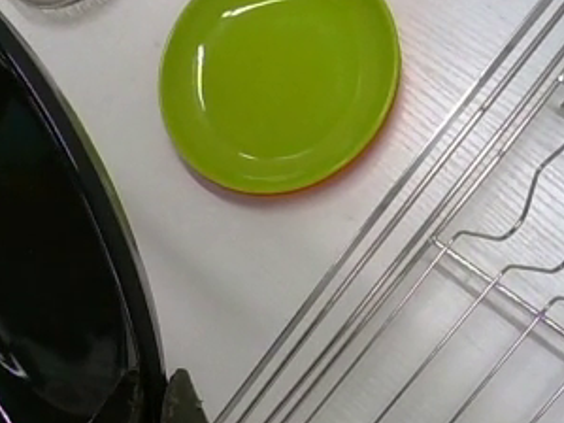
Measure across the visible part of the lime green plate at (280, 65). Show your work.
Physical span ≈ 15.1 cm
Edges: (169, 127), (391, 16)
Apparent span = √((391 − 169)² + (127 − 16)²) = 248 px
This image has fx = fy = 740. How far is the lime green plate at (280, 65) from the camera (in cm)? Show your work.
Depth = focal length × physical span / apparent span = 740 × 15.1 / 248 = 45.1 cm
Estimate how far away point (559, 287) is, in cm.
40.4
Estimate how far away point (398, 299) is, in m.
0.435
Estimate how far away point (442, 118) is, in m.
0.434
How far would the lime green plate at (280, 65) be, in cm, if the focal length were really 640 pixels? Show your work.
Depth = focal length × physical span / apparent span = 640 × 15.1 / 248 = 39.0 cm
